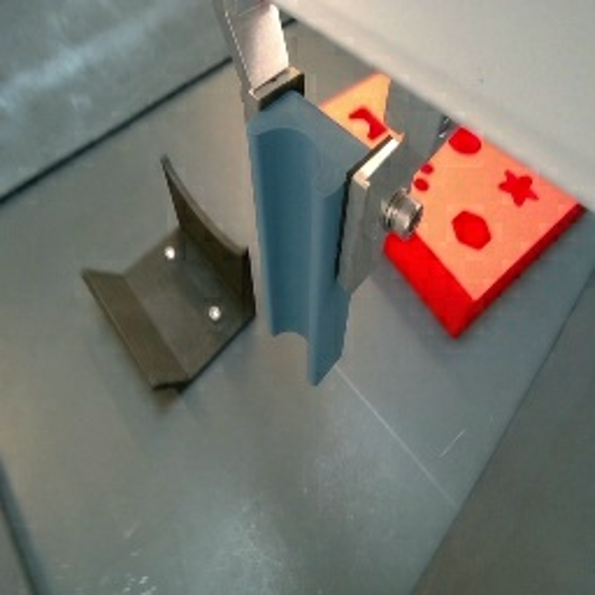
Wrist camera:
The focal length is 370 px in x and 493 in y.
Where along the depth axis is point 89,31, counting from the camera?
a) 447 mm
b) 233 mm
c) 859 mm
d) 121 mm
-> a) 447 mm
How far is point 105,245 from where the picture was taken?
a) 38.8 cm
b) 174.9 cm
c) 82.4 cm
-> a) 38.8 cm
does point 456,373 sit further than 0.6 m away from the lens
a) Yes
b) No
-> b) No
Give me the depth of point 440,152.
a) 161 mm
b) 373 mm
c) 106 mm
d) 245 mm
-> b) 373 mm
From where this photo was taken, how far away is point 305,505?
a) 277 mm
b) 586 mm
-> a) 277 mm
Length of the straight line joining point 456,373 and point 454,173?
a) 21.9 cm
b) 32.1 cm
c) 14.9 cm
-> c) 14.9 cm
